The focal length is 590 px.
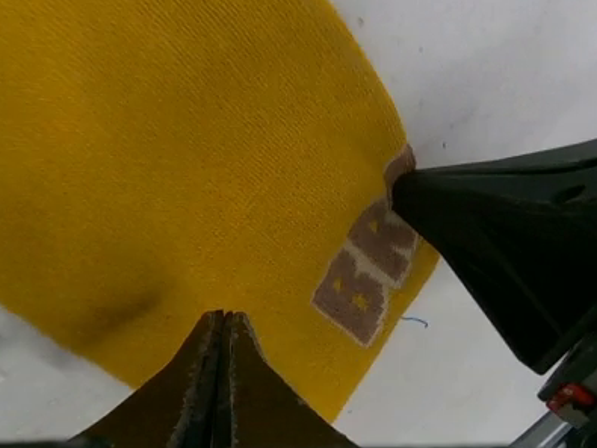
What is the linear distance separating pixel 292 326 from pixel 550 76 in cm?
16.7

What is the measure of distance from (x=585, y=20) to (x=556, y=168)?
0.137 meters

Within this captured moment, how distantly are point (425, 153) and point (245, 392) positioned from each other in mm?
166

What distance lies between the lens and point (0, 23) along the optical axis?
0.432 feet

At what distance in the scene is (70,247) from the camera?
156 mm

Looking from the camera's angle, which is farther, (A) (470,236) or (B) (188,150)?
(A) (470,236)

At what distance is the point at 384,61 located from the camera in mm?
211

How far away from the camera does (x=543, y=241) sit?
17.7cm

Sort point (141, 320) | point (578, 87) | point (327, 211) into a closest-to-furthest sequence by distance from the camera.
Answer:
point (141, 320), point (327, 211), point (578, 87)

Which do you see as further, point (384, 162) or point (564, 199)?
point (384, 162)

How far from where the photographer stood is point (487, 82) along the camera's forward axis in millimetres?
246

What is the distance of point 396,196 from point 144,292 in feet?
0.318

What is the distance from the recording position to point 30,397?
17.0 centimetres

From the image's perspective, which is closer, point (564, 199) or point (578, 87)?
point (564, 199)

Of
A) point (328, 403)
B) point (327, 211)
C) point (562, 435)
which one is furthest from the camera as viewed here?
point (562, 435)

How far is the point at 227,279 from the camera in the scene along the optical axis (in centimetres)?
18.5

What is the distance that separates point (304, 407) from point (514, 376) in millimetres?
282

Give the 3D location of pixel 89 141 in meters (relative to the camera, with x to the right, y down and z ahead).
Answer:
(-0.055, -0.022, 0.151)

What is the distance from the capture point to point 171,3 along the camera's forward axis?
5.96 inches

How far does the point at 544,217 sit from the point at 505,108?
0.104 m

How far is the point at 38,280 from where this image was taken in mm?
156

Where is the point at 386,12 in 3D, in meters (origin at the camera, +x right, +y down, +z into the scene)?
(0.030, -0.073, 0.205)

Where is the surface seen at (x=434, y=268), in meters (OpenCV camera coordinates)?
(0.059, 0.019, 0.261)
